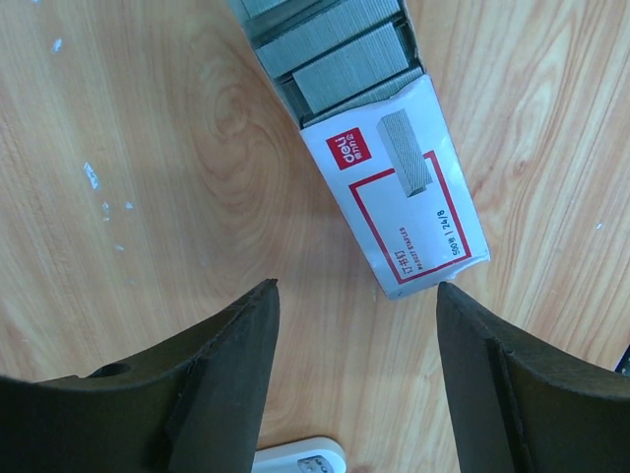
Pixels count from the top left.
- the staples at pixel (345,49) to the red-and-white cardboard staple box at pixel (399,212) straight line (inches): 1.9
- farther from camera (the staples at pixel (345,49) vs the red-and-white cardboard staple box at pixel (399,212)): red-and-white cardboard staple box
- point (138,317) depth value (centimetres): 17.3
